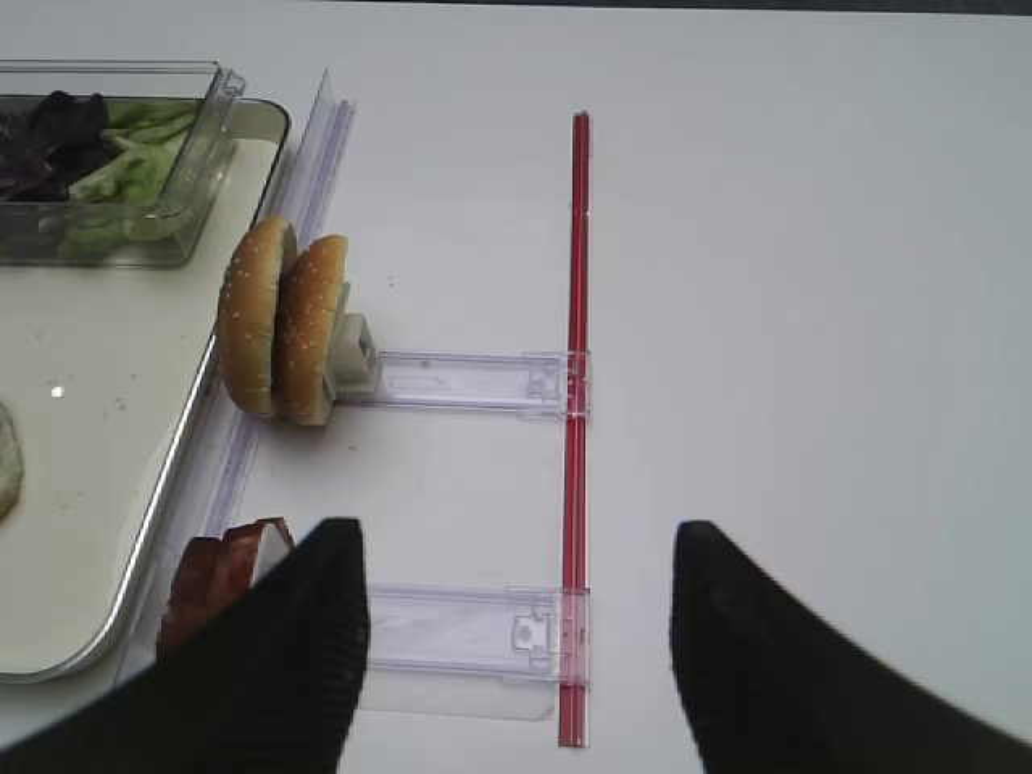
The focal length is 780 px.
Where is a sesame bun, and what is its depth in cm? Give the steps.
Location: (245, 329)
Edge pixels: (240, 407), (265, 220)
Apparent size = sqrt((265 - 240)**2 + (407 - 220)**2) = 189 px
Physical size ~ 8.3 cm
Depth = focal length * physical size / apparent size = 780 * 8.3 / 189 = 34.3 cm
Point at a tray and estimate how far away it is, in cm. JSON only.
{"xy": [102, 345], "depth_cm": 42.3}
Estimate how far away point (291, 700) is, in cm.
8.6
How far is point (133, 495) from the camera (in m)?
0.37
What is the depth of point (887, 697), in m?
0.07
